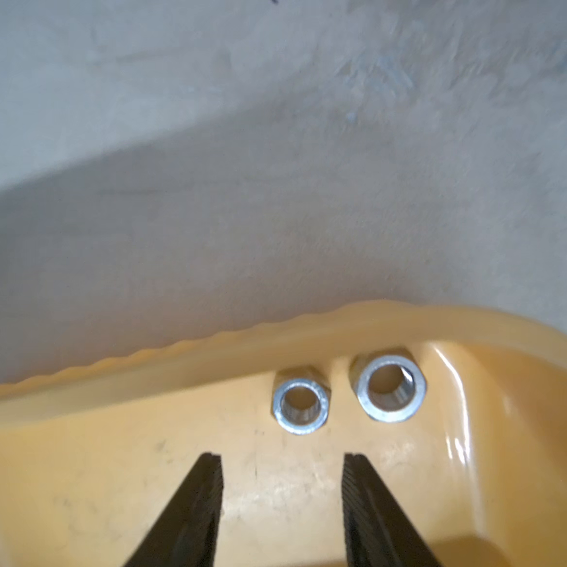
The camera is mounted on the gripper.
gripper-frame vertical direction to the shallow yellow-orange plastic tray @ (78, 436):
Down.
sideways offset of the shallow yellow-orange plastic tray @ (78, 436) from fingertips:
Left: 8.9 cm.
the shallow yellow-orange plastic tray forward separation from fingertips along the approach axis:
3.7 cm.
